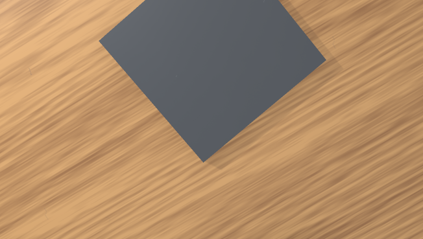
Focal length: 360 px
What's the distance to the tile at (212,52) from the camera position?
=> Close to 23.7 centimeters.
How far is the point at (413,91) from where the picture was taken?
=> Roughly 25.6 centimeters from the viewpoint.
Has the point at (393,34) got more than 50 centimeters of space between it and the camera? True or false?
=> false
The point at (405,223) is less than 60 centimeters from camera, true? True or false?
=> true
If I'm looking through this camera, how far away is the point at (84,83)?
=> About 24.0 centimeters.
Quick one: depth of the point at (42,214)?
=> Looks like 24.5 centimeters.
